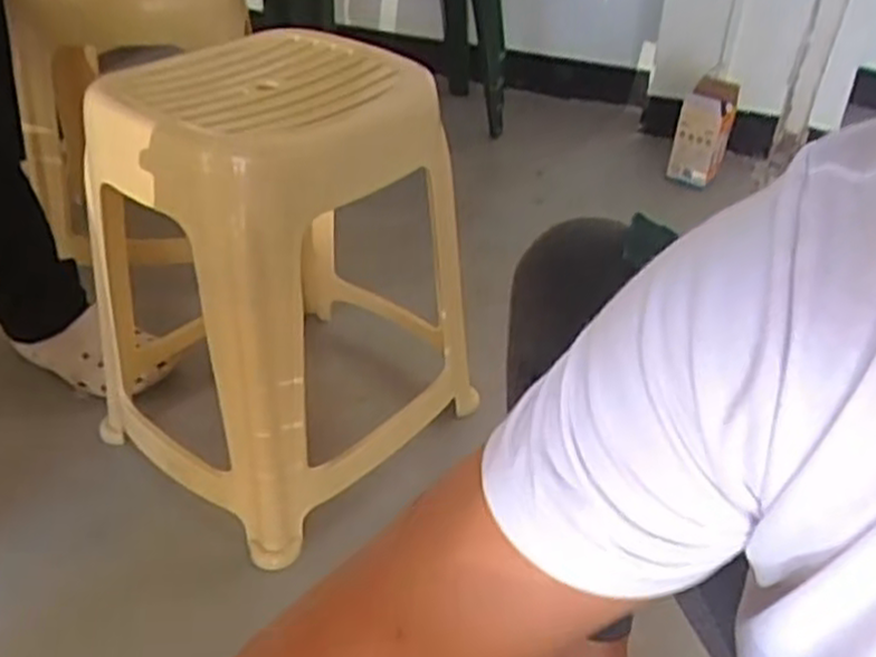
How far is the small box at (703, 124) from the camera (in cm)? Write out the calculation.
Endpoints: (718, 76), (688, 184)
Real size ~ 23.2 cm
Size in the image = sqrt((718 - 688)**2 + (184 - 76)**2) = 112 px
Focal length ~ 830 px
Distance = focal length * real size / size in the image = 830 * 23.2 / 112 = 171.9 cm
